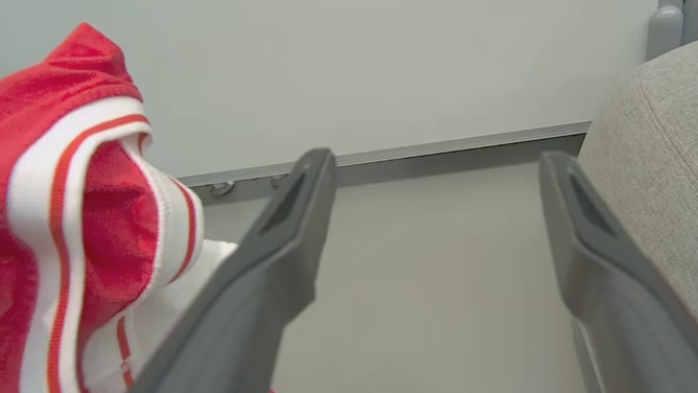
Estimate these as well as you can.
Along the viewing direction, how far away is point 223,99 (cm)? 69.4 cm or so.
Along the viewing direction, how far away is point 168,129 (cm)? 73.6 cm or so.
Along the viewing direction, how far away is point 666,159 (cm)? 27.5 cm or so.
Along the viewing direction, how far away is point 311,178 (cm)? 10.0 cm or so.
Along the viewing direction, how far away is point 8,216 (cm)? 15.6 cm or so.
